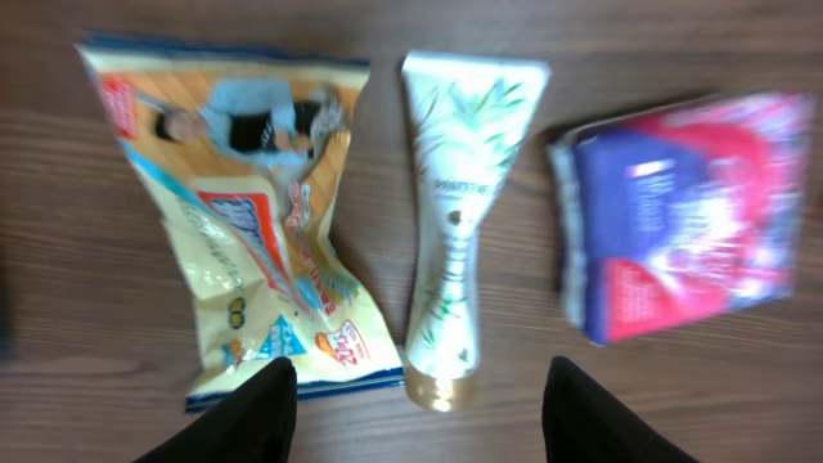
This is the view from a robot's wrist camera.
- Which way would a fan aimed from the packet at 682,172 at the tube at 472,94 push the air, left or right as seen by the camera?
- Left.
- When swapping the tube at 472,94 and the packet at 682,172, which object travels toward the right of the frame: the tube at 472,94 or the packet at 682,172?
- The tube.
